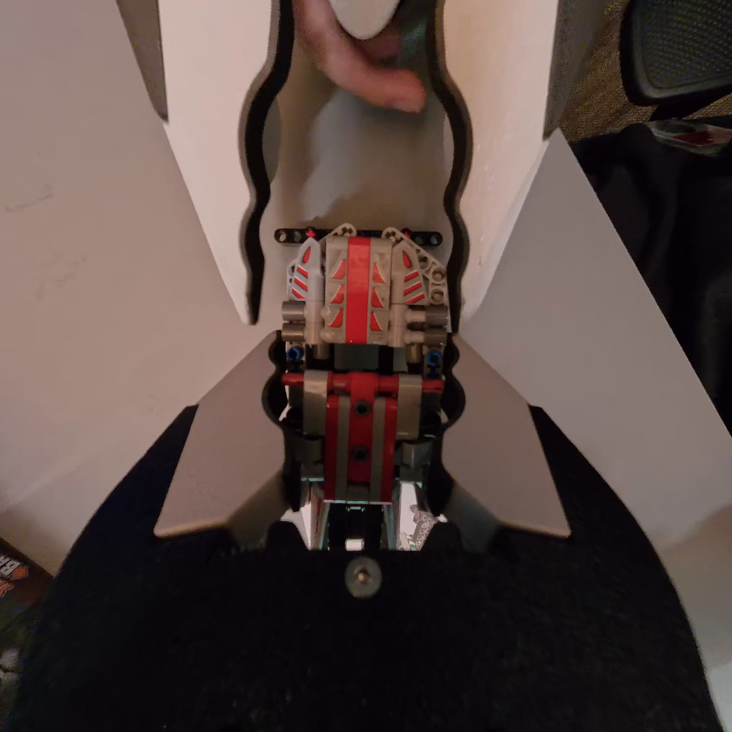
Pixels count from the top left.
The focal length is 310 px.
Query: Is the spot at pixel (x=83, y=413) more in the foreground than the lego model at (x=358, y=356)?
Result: No.
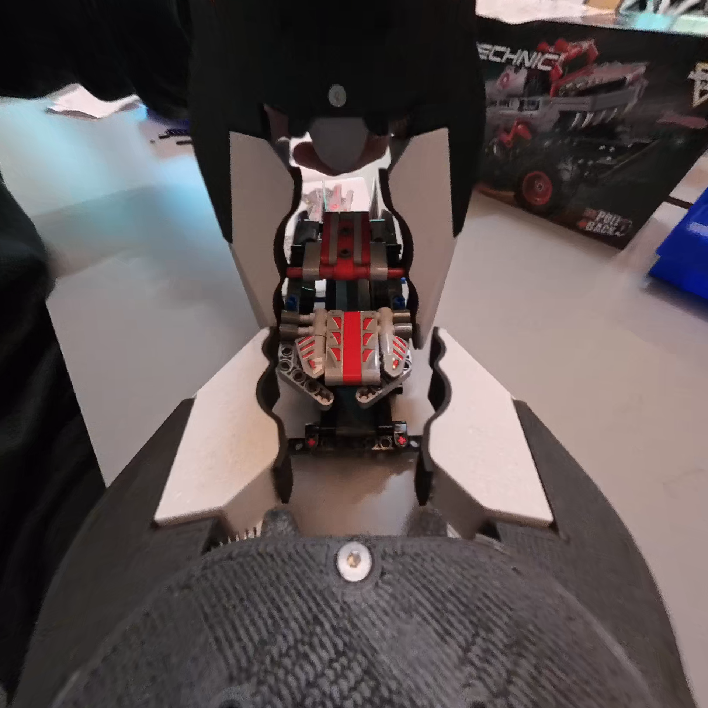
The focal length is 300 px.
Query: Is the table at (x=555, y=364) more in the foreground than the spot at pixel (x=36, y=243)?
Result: Yes.
